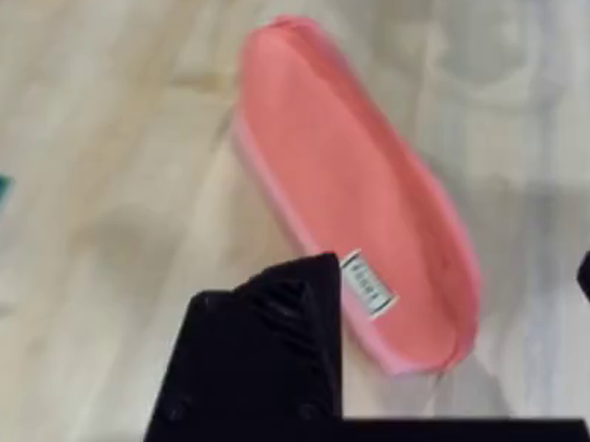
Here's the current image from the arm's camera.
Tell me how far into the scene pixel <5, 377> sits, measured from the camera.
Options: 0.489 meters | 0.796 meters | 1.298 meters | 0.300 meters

0.300 meters

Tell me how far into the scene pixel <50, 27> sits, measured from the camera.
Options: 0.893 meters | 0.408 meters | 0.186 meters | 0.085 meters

0.408 meters

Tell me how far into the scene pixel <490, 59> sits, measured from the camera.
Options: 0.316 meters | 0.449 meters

0.449 meters

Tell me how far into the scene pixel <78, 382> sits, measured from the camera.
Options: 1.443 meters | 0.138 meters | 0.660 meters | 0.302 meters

0.302 meters

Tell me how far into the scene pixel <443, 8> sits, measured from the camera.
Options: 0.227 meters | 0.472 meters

0.472 meters

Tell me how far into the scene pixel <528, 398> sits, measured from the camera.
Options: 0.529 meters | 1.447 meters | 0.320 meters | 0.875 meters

0.320 meters

